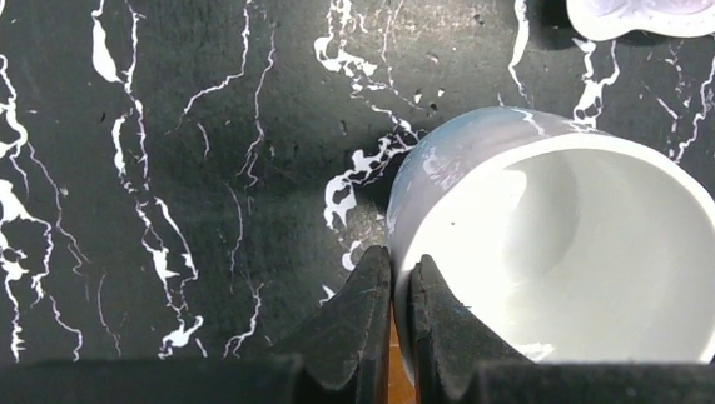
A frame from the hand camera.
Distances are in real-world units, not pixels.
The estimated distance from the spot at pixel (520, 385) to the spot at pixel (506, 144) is one hundred two millimetres.
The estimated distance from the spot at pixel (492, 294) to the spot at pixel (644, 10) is one hundred seventy-five millimetres.
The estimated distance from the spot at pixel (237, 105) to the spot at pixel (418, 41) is ninety-three millimetres.
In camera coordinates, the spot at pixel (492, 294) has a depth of one hundred eighty-eight millimetres.
